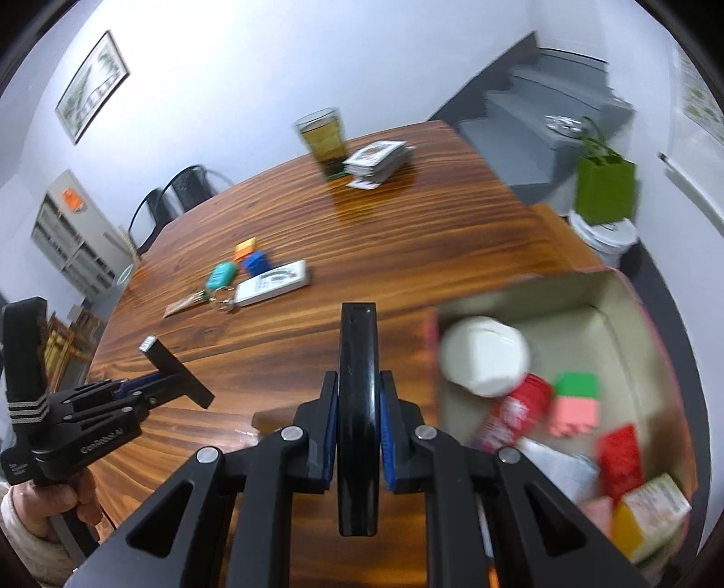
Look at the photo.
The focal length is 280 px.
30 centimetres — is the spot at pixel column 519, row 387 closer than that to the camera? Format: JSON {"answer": true}
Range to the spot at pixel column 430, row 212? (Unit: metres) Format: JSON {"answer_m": 0.351}
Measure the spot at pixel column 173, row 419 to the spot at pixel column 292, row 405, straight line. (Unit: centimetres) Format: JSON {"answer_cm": 18.3}
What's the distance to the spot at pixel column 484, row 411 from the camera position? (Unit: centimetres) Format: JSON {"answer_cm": 18.6}
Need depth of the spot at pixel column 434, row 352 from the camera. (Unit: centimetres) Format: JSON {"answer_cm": 17.5}
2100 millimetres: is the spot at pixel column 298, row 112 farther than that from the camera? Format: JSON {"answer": false}
